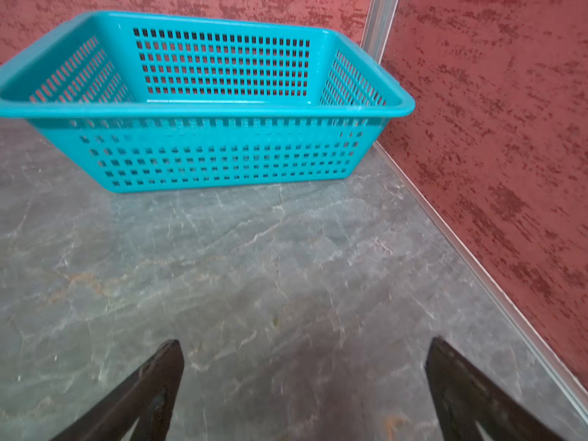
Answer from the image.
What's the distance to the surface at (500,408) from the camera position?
63 mm
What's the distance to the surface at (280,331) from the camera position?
196 mm
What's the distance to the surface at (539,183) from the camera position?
230 mm
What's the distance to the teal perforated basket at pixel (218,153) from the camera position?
239 mm
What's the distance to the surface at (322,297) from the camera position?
217 mm
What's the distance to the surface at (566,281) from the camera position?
222 mm
